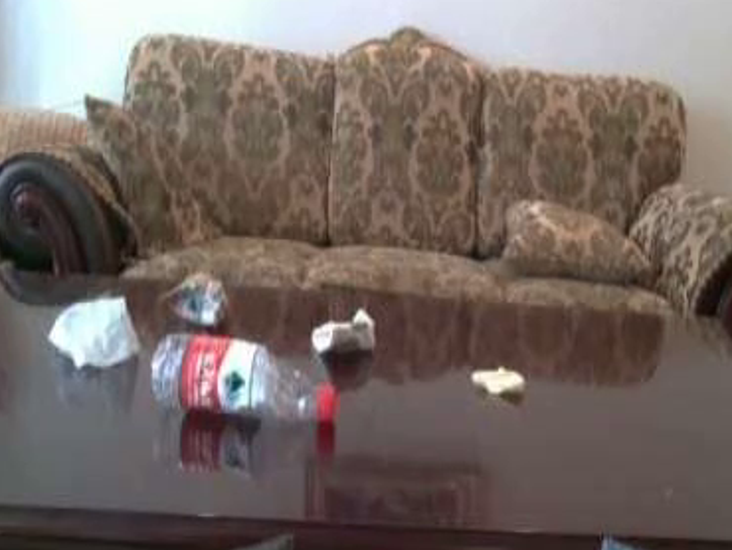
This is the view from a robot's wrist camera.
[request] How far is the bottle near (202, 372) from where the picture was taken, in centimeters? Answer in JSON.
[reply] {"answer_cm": 75.1}
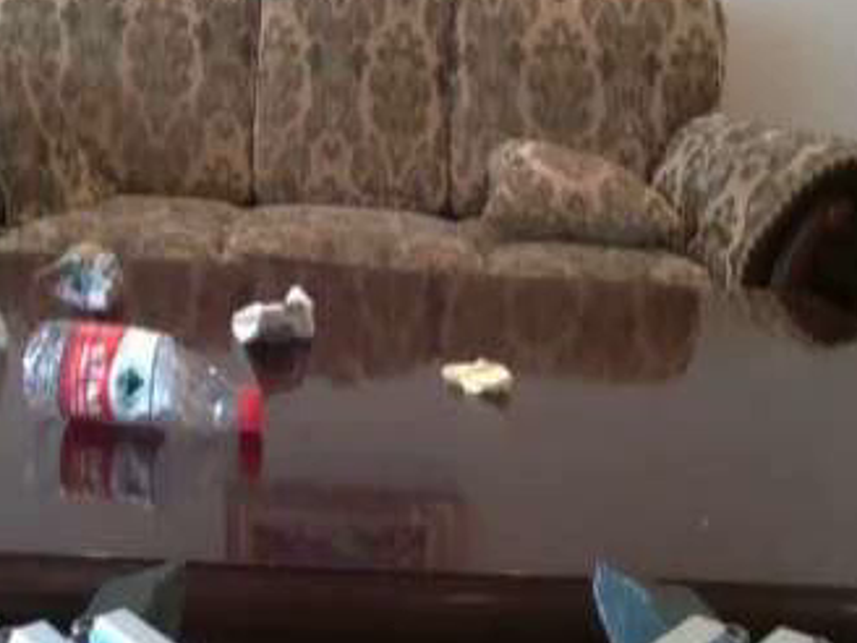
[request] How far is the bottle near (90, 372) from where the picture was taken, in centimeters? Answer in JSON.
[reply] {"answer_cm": 76.0}
